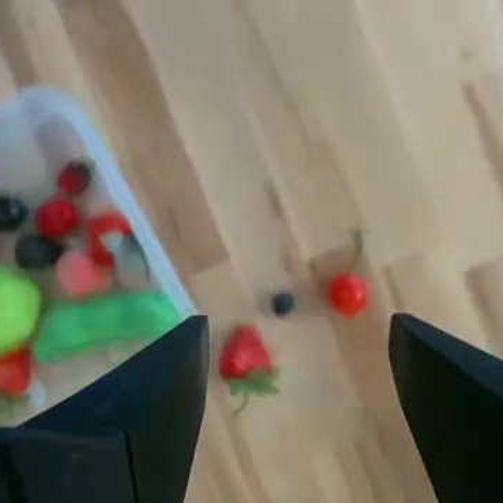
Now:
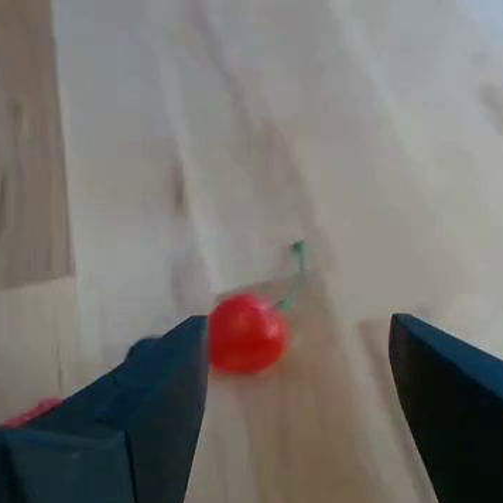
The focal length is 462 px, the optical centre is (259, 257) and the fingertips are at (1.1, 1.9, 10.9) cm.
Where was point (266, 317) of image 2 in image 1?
[356, 287]
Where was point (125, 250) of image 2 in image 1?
[252, 242]
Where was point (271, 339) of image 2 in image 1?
[359, 300]
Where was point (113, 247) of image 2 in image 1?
[245, 241]
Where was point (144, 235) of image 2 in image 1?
[260, 230]
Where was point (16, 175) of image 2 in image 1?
[175, 201]
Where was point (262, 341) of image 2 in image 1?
[355, 301]
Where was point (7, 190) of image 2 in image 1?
[174, 213]
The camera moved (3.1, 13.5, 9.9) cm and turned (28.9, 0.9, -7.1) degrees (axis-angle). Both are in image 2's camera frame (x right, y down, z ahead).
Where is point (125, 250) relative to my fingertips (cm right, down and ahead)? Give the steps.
Match in image 1: (252, 242)
Lens distortion: small
Without the rotation = (252, 242) rotated by (-28.9, -0.9, 7.1) degrees = (230, 491)
Shift in y = 491 - 250 = 241 px
Pixels from centre = 491 - 257 = 234 px
Depth = (focal length × move down - pixels from centre × move ahead) / shift = (462 × 13.5 - 234 × 9.9) / 241 = (6237 - 2316.6) / 241 = 3920.4 / 241 = 16.3 cm
Right of the camera = (x - centre x) × depth / focal length = (125 - 259) × 16.3 / 462 = -4.7 cm
Down from the camera = (y - centre y) × depth / focal length = (250 - 257) × 16.3 / 462 = -0.2 cm
Offset = (right, down, depth) - fingertips = (-4.7, -0.2, 16.3) - (1.1, 1.9, 10.9) = (-5.8, -2.1, 5.4) cm
Is that point where the fingertips would close? no
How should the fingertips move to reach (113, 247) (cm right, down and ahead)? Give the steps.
Match in image 1: (245, 241)
Lens distortion: small
Without the rotation = (245, 241) rotated by (-28.9, -0.9, 7.1) degrees = (222, 488)
Shift in y = 488 - 247 = 241 px
Pixels from centre = 488 - 257 = 231 px
Depth = (focal length × move down - pixels from centre × move ahead) / shift = (462 × 13.5 - 231 × 9.9) / 241 = (6237 - 2286.9) / 241 = 3950.1 / 241 = 16.4 cm
Right of the camera = (x - centre x) × depth / focal length = (113 - 259) × 16.4 / 462 = -5.2 cm
Down from the camera = (y - centre y) × depth / focal length = (247 - 257) × 16.4 / 462 = -0.4 cm
Offset = (right, down, depth) - fingertips = (-5.2, -0.4, 16.4) - (1.1, 1.9, 10.9) = (-6.3, -2.3, 5.5) cm
Is that point where the fingertips would close? no
